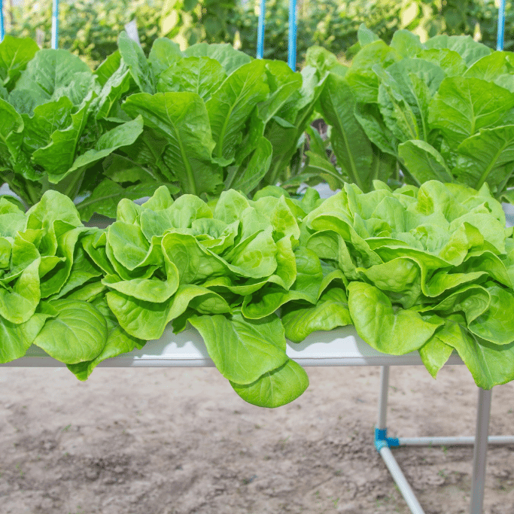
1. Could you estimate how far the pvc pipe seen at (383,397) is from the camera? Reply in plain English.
It's roughly 3.59 m from the lens.
